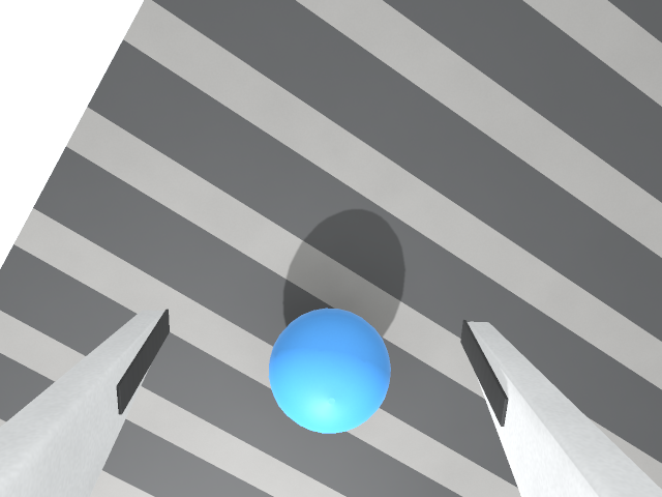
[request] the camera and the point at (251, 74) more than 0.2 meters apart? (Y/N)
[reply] Y
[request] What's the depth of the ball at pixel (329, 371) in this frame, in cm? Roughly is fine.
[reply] About 24 centimeters from the camera.
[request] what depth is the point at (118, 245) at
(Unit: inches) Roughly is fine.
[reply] It's roughly 11 inches from the lens.
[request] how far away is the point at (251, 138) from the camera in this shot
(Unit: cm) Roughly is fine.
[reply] The point at (251, 138) sits about 27 centimeters away.
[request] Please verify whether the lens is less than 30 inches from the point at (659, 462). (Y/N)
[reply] Y
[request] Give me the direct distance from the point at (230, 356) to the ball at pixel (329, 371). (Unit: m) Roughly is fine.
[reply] My estimate is 0.08 meters.
